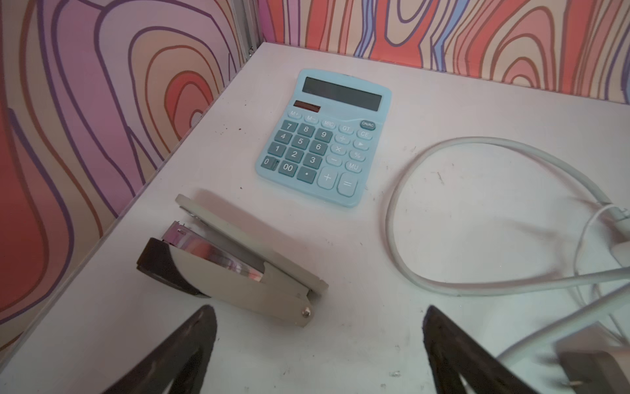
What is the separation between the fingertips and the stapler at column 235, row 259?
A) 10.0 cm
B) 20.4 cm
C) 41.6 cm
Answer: A
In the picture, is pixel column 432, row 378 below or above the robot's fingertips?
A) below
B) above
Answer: A
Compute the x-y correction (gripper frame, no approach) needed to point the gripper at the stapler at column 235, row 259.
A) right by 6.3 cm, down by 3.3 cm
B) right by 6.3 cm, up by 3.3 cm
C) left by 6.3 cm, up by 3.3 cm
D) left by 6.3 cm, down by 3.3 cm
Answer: D
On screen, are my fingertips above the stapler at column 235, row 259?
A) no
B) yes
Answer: A
